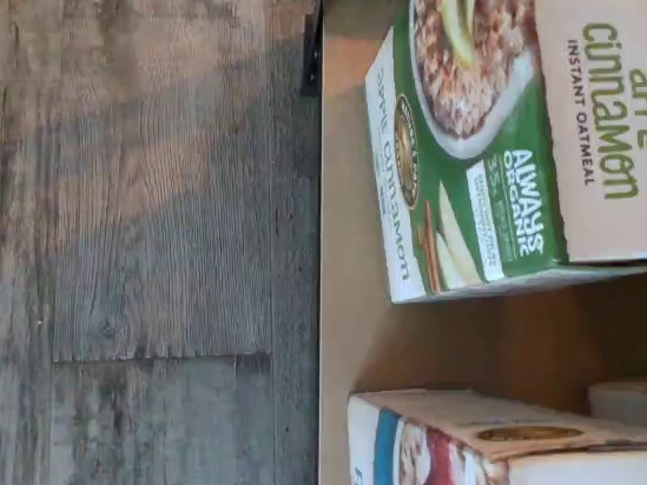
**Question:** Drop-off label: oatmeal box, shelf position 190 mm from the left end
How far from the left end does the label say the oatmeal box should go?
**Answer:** The label says it should go 190 mm from the left end.

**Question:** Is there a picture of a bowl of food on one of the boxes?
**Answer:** Yes, there is.

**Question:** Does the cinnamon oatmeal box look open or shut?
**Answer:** The oatmeal box looks shut.

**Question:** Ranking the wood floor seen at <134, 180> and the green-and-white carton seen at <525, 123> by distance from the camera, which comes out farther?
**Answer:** the wood floor

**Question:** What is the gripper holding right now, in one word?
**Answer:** Nothing

